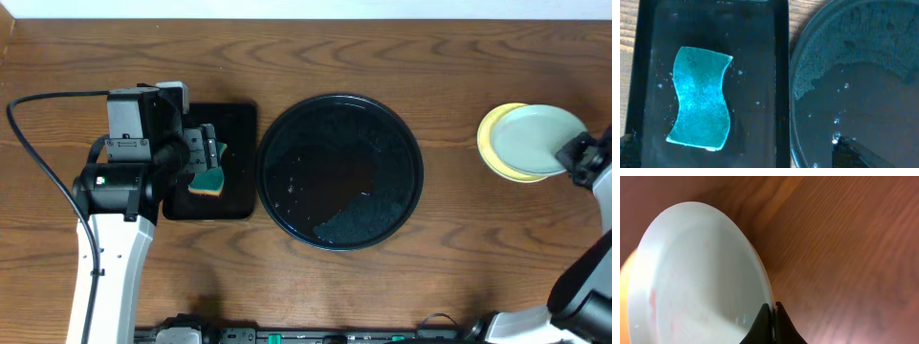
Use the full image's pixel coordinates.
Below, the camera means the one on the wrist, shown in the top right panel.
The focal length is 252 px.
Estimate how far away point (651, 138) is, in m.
0.31
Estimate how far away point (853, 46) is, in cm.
35.7
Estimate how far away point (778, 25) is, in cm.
34.7
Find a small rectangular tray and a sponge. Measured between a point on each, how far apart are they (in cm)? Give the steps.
Small rectangular tray: pixel (712, 5), depth ≈ 35.3 cm
Sponge: pixel (700, 98), depth ≈ 29.6 cm
Offset in the image plane ≈ 12.2 cm
Depth offset = 35.3 - 29.6 = 5.7 cm
Straight-line distance = √(offset in the image plane² + depth offset²) = √(12.2² + 5.7²) = 13.5 cm
